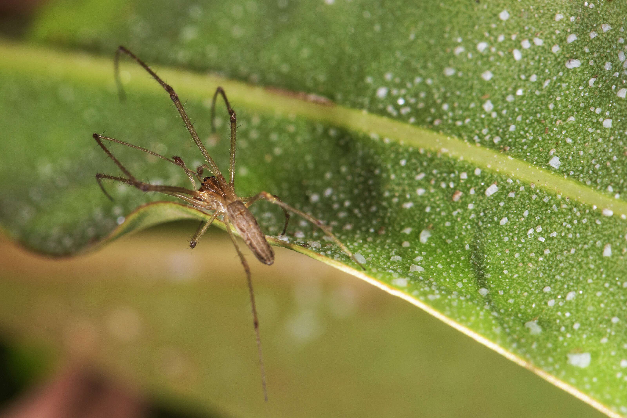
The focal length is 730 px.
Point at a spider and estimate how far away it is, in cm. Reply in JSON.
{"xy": [210, 191], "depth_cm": 5.2}
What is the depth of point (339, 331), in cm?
5.5
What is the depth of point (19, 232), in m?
0.048
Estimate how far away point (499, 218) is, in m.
0.040
